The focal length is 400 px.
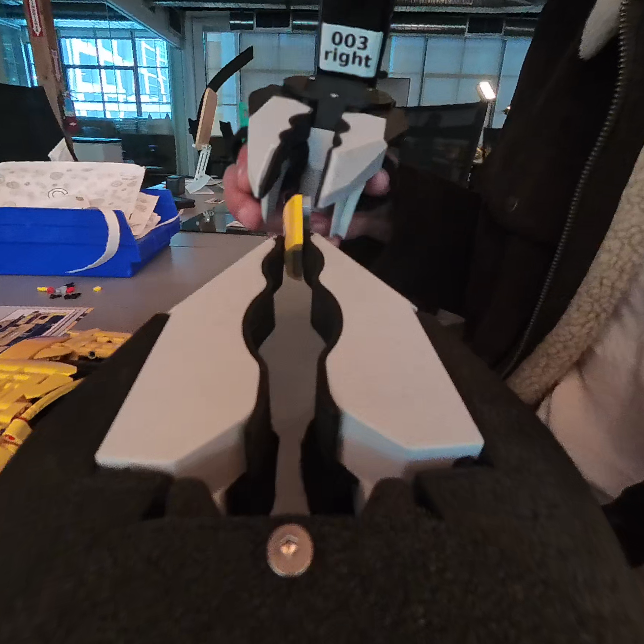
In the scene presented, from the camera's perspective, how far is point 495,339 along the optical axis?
31.9 cm

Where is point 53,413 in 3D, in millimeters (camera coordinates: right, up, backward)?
(-48, -16, -71)

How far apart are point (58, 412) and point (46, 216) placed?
0.563 metres

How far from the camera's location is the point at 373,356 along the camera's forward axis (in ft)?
0.281

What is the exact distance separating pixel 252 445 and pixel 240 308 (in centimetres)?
3.4

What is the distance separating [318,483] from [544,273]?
0.664ft

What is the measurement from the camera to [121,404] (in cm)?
7.3

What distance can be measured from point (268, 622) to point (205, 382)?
40 millimetres

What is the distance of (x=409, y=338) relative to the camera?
0.090 m

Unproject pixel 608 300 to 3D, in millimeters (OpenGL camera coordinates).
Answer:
(165, 14, -239)

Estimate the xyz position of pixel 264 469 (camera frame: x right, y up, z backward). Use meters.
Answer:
(-0.038, -0.092, -0.263)

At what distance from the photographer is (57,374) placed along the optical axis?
228 millimetres

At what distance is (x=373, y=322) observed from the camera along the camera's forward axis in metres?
0.094

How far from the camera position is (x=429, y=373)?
83 mm

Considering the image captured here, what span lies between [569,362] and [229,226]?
0.719m

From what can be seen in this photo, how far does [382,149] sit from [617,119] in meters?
0.124

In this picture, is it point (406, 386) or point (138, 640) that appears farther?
point (406, 386)

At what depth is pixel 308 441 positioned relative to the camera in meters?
0.287

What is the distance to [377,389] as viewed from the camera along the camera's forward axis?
0.259 feet
